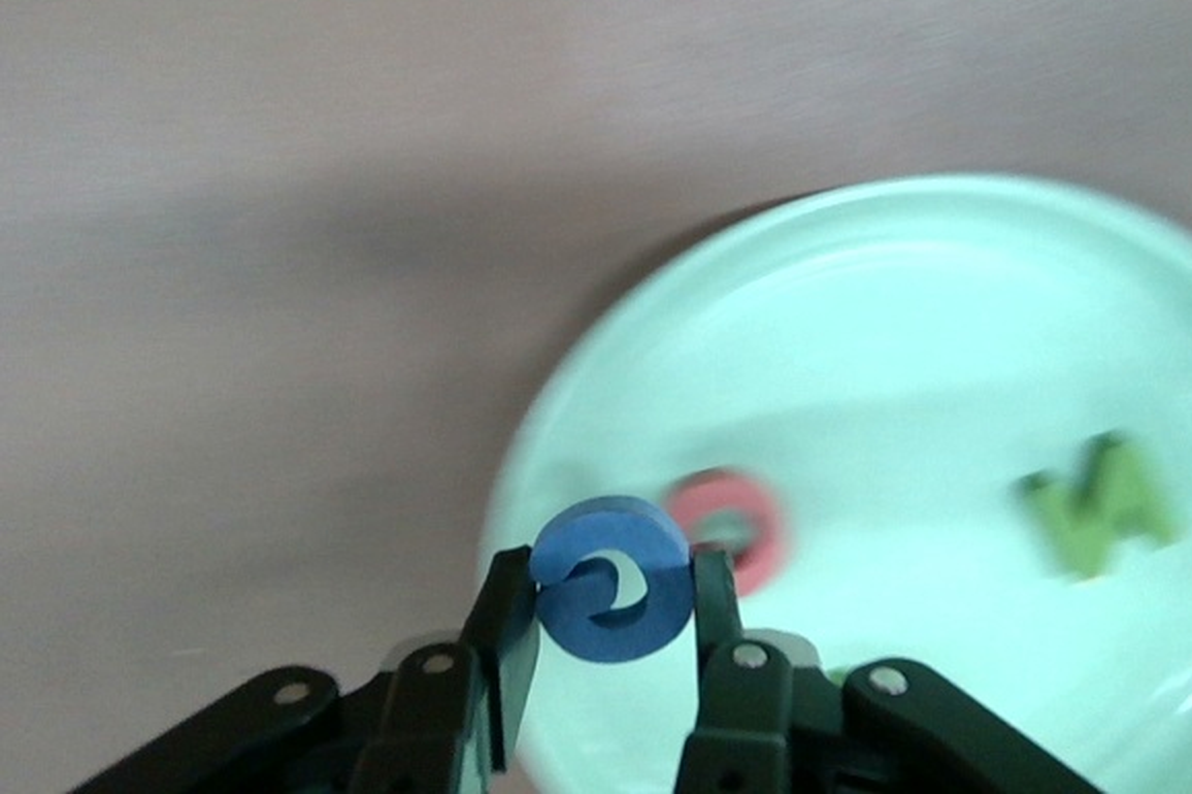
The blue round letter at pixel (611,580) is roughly twenty-nine millimetres across.
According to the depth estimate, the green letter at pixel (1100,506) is one hundred ninety-eight millimetres from the camera.
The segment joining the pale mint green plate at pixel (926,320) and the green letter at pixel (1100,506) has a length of sixty-six millimetres.
